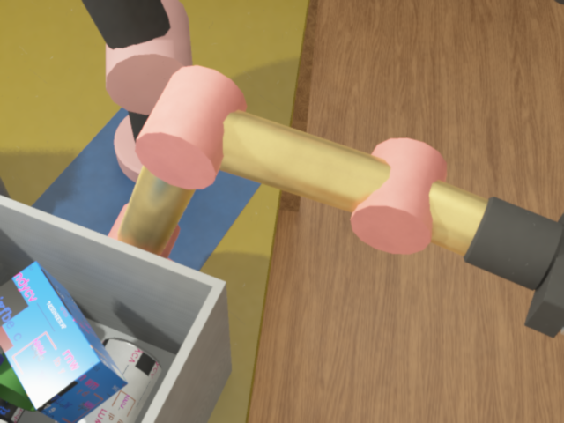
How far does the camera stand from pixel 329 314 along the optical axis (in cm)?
191.2

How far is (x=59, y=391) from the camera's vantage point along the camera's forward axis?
0.660 m

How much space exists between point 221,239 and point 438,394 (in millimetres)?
1033

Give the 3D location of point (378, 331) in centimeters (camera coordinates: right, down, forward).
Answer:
(24.7, 30.8, 188.8)

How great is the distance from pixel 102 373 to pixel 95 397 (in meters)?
0.039

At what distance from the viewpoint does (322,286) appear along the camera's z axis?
1955 millimetres

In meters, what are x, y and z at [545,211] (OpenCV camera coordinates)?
(0.754, 0.001, 2.113)

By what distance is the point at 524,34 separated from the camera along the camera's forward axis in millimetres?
2520

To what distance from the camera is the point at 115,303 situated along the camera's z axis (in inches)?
32.35

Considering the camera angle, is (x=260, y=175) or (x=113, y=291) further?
(x=113, y=291)

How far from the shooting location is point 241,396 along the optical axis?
856 millimetres

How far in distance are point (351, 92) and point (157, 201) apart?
5.742 feet

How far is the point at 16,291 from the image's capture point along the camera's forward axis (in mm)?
718

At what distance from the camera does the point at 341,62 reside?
2.420 metres

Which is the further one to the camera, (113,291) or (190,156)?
(113,291)

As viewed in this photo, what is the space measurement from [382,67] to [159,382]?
69.19 inches

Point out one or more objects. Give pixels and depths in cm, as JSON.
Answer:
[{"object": "box", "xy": [54, 347], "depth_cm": 68.2}]

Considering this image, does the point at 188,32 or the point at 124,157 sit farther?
the point at 124,157
